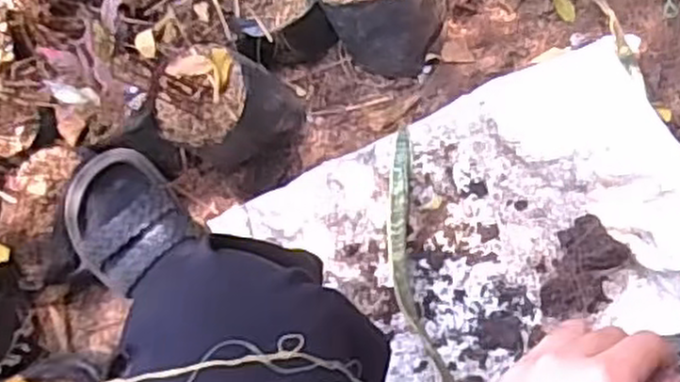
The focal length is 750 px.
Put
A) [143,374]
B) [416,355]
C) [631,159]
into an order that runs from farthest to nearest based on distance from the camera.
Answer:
[416,355], [631,159], [143,374]

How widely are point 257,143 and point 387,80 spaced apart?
0.512ft

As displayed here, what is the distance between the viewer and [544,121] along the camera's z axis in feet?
2.46

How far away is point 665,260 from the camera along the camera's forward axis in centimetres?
66.2

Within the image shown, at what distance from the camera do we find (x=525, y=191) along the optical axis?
2.590ft

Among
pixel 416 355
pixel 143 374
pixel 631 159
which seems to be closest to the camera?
pixel 143 374

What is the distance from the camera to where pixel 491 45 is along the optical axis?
81.7 cm

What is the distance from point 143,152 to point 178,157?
0.06 meters

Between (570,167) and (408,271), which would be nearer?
(570,167)

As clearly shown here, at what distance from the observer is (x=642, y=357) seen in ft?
0.99

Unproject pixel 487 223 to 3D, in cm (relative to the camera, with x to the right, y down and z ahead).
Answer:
(16.2, 3.6, 80.5)

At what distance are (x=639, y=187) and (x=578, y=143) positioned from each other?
0.251 feet

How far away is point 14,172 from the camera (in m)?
0.82

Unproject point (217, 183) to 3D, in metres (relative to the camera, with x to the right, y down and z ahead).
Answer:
(-0.129, -0.011, 0.881)

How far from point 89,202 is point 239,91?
17.8 centimetres

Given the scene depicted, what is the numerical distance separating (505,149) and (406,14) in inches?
7.04

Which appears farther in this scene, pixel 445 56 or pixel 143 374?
pixel 445 56

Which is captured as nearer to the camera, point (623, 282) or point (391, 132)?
point (623, 282)

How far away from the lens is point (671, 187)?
669mm

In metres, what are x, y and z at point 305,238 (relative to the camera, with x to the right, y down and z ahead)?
(-0.031, 0.049, 0.820)

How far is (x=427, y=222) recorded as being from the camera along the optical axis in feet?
2.70

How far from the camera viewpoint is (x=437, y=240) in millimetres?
817

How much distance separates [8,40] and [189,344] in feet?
2.09
